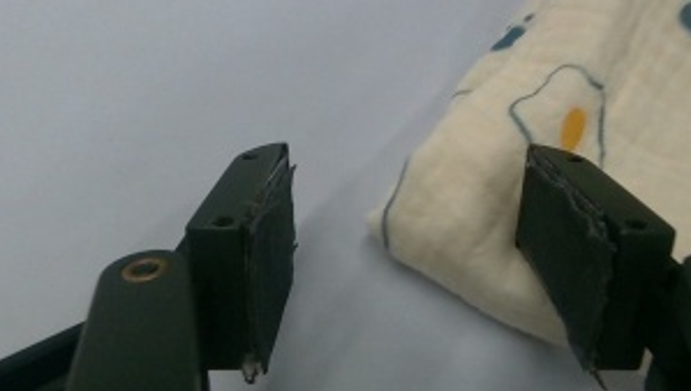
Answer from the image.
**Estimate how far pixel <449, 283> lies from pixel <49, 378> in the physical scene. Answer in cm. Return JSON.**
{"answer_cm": 7.4}

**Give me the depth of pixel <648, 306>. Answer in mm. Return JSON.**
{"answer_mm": 72}

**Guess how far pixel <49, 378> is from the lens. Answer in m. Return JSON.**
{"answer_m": 0.069}

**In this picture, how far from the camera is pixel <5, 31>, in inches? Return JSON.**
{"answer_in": 6.1}

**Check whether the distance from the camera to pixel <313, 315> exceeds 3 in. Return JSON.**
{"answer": true}

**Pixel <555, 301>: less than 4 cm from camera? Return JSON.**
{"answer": false}

